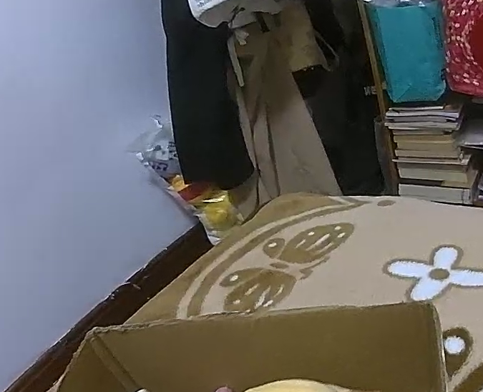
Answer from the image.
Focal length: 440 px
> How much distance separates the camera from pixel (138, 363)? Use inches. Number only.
12.4
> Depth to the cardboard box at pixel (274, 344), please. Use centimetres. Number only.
26.9
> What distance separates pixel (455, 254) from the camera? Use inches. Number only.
16.7
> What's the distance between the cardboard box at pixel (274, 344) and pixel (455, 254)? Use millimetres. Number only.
259
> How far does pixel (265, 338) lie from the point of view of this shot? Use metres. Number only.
0.268
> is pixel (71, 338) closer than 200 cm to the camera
Yes
